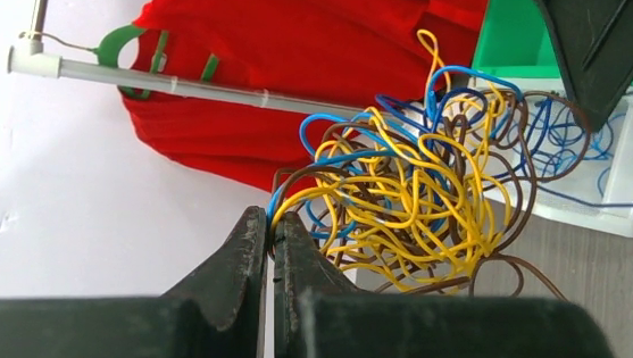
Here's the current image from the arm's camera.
The point at <450, 6> lies at roughly 21.3 inches from the camera.
The point at <535, 280> lies at a distance from the point at <107, 59> of about 20.6 inches.
From the look of it, the point at <113, 111> is 28.6 inches from the camera.
From the lens, the point at <107, 59> is about 21.2 inches away.
When the point at <224, 158> and the point at <369, 14> are compared by camera distance, the farther is the point at <224, 158>.
Between the point at <261, 5> and the point at <224, 158>, the distance is 12.4 inches.
Seen from the camera, the point at <535, 280> lies at a depth of 21.0 inches.
The distance from the camera to the point at <261, 5> is 19.2 inches.
